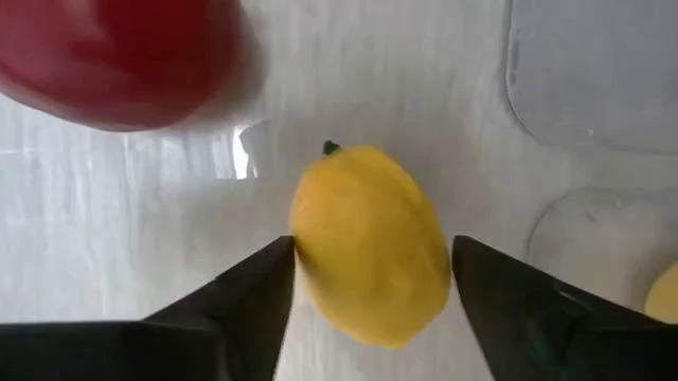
* **the yellow lemon at (366, 227) long side:** 6.6 cm.
* **the yellow lemon at (366, 227) breadth:** 4.4 cm.
* **lens-to-red apple-like fruit distance:** 7.5 cm.
* **distance from camera to the yellow lemon at (366, 227):** 9.8 cm.
